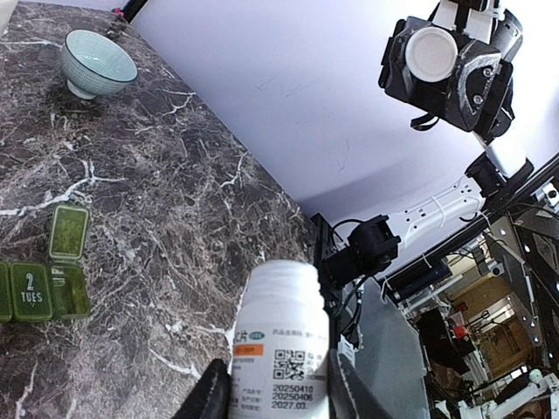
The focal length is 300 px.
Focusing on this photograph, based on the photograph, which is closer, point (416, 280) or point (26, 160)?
point (26, 160)

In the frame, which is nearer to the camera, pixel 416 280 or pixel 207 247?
pixel 207 247

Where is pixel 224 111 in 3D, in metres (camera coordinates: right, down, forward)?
(-0.115, -0.238, 0.684)

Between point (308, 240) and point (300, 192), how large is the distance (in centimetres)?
17.3

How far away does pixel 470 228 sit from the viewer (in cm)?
68.4

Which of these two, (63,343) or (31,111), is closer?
(63,343)

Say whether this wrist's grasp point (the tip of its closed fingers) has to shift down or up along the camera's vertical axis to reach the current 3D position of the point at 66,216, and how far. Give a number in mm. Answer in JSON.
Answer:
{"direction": "up", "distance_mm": 50}

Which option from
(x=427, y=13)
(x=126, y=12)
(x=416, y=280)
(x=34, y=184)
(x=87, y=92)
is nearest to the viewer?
(x=34, y=184)

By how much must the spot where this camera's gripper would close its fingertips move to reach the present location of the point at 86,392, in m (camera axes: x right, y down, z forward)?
(-0.131, 0.072, 0.061)

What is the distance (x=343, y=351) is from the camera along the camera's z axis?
0.44m

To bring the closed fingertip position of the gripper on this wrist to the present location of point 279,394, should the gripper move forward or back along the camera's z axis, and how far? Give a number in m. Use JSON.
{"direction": "back", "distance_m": 0.019}

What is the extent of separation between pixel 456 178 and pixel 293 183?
0.42 m

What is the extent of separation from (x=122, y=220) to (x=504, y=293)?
5.28 m

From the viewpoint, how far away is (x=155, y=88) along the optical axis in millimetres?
479

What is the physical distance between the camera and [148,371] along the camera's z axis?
203 millimetres

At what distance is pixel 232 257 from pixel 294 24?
51.9 cm

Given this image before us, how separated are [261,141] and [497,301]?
15.974 feet

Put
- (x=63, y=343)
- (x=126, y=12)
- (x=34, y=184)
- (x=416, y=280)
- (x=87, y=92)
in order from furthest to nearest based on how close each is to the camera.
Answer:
(x=416, y=280) → (x=126, y=12) → (x=87, y=92) → (x=34, y=184) → (x=63, y=343)

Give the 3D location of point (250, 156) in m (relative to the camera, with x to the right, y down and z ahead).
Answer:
(-0.047, -0.115, 0.627)

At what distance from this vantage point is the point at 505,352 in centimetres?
312.7

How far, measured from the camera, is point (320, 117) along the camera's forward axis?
655mm

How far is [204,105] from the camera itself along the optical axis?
1.972ft

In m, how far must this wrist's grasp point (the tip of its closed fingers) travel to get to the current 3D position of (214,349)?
0.20

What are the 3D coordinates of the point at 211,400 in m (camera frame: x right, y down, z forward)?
(-0.016, 0.049, 0.067)

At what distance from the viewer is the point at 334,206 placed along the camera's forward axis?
0.74m

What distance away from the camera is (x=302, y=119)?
2.179 ft

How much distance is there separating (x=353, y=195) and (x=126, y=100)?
54.6 centimetres
